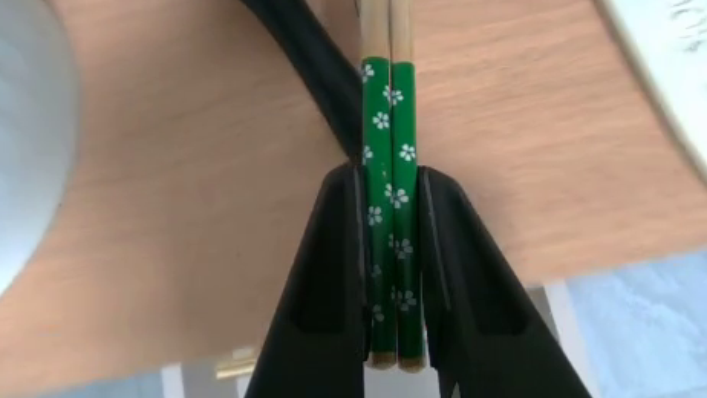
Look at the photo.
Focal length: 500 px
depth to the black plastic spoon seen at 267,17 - 0.211 meters
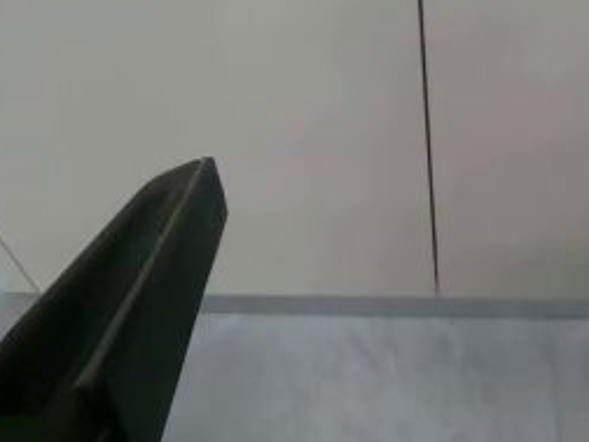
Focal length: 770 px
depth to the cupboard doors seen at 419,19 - 0.460 meters
